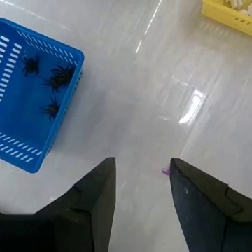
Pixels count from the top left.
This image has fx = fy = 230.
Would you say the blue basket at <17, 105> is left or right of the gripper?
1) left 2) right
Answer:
1) left
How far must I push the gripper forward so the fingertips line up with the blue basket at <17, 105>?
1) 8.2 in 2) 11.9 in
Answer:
1) 8.2 in
